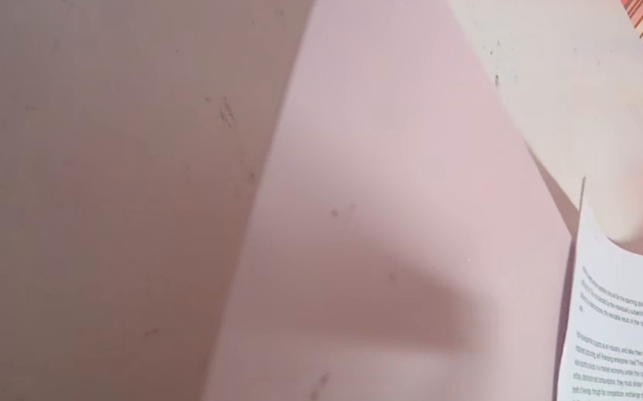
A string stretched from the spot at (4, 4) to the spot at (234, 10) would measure 4.7 cm.
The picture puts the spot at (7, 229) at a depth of 10.8 cm.
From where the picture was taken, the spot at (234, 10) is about 14.3 cm away.
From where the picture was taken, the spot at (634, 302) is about 27.3 cm away.
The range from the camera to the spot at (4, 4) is 11.4 cm.
